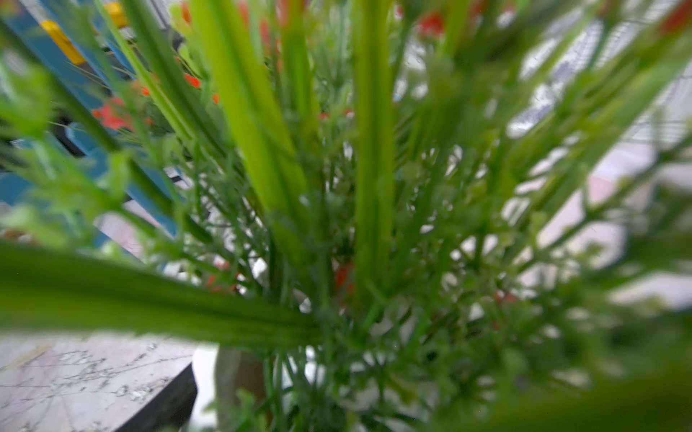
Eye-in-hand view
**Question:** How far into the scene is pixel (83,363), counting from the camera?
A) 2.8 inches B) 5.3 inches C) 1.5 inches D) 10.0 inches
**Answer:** D

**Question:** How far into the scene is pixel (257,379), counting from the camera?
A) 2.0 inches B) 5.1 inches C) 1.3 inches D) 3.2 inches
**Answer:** D

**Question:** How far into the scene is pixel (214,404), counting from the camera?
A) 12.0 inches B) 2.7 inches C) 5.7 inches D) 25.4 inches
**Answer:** B

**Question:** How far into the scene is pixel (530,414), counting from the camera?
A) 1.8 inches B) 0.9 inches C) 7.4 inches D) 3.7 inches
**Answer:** A

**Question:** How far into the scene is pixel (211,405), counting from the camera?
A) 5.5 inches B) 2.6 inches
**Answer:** B

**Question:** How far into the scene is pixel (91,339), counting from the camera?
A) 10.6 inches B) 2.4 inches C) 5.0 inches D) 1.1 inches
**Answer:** A

